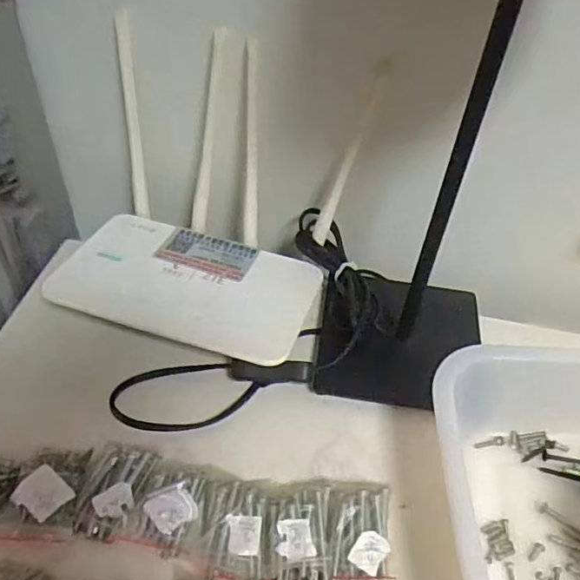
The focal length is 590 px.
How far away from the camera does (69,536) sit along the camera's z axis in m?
0.356

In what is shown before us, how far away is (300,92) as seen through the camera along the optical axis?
0.500 m

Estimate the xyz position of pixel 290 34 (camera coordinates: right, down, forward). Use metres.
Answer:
(0.000, -0.204, 0.478)

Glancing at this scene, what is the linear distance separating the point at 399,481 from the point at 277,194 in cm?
27.1

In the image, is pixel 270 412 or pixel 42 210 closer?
pixel 270 412

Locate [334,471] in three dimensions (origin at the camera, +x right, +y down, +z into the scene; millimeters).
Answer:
(31, 125, 404)

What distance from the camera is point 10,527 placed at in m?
0.351

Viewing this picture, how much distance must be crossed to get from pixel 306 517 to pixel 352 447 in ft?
0.232

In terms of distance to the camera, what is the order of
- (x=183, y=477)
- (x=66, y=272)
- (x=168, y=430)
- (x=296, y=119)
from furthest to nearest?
(x=296, y=119), (x=66, y=272), (x=168, y=430), (x=183, y=477)

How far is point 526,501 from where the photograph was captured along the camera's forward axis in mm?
389

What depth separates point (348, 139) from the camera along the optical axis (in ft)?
1.696

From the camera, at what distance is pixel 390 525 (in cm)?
36.9

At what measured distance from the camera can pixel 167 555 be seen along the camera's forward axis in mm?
353

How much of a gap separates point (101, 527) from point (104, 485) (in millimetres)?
25

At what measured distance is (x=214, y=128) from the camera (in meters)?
0.493

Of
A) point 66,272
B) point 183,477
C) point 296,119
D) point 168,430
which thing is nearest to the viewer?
point 183,477

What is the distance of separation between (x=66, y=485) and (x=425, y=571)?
0.749ft

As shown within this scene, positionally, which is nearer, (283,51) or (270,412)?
(270,412)

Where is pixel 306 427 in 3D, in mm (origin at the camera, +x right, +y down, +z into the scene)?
(12, 99, 423)

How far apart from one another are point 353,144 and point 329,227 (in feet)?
0.263

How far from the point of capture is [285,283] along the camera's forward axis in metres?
0.480

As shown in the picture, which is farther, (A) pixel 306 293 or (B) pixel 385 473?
(A) pixel 306 293

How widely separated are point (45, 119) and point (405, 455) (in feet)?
1.369
